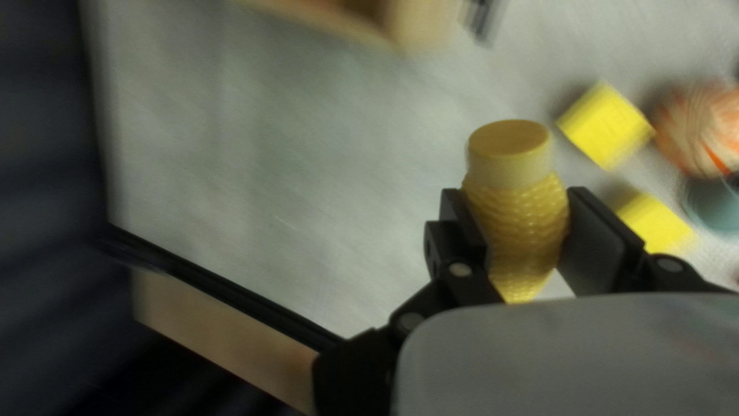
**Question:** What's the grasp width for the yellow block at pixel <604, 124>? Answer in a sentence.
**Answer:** Width-wise, the yellow block at pixel <604, 124> comes in at 5.6 centimetres.

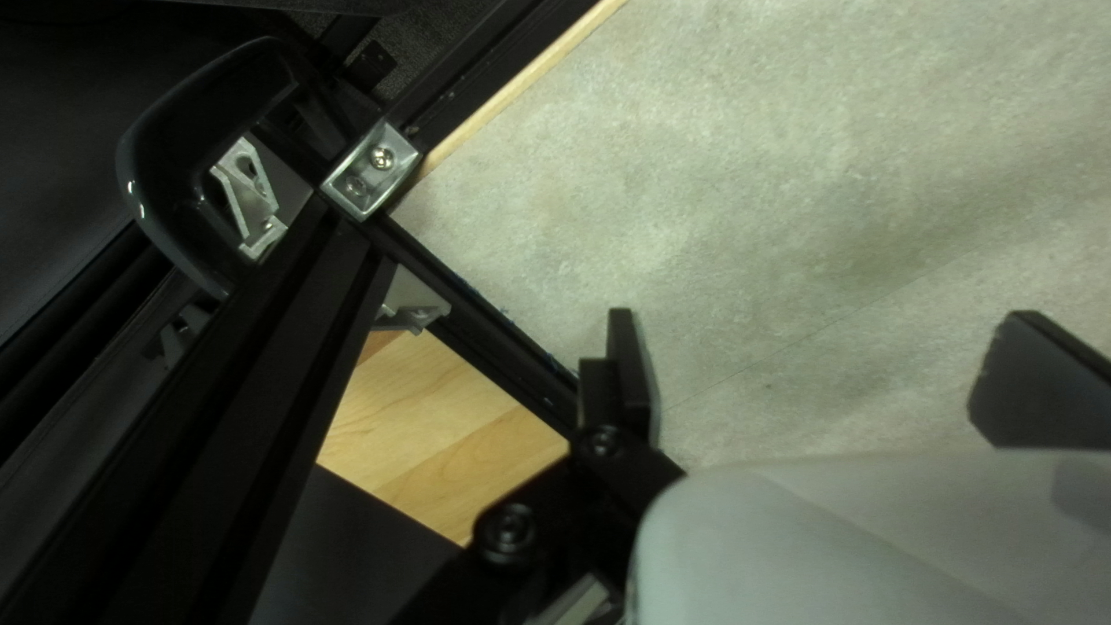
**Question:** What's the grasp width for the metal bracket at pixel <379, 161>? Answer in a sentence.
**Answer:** Width-wise, the metal bracket at pixel <379, 161> comes in at 2.0 centimetres.

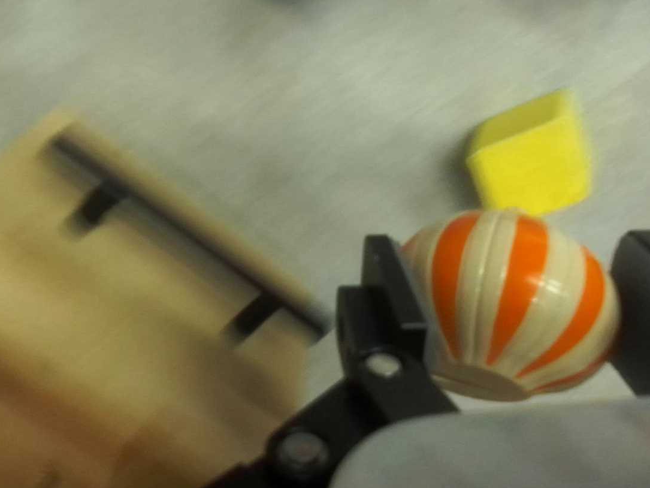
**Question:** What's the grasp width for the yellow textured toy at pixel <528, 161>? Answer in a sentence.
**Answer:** Width-wise, the yellow textured toy at pixel <528, 161> comes in at 4.6 centimetres.

